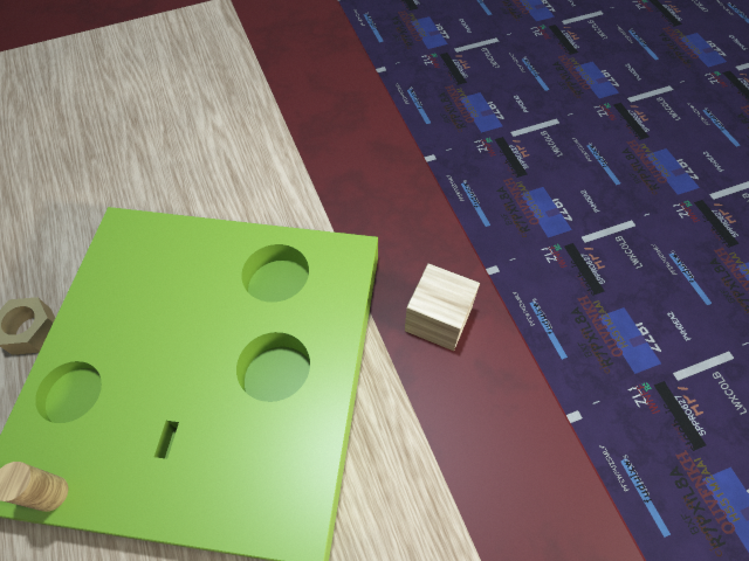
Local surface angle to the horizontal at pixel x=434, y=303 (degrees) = 0
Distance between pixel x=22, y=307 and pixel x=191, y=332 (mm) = 120
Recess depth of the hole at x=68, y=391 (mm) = 11
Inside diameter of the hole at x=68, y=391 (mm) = 37
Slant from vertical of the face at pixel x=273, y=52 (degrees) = 90
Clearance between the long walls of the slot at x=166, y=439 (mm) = 8
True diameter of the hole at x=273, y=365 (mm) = 44
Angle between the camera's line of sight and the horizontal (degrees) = 60
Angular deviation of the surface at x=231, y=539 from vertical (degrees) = 90
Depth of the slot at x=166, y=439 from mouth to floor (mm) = 15
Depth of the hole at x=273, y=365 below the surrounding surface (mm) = 23
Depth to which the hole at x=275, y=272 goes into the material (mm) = 20
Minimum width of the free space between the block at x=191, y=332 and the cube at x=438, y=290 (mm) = 25
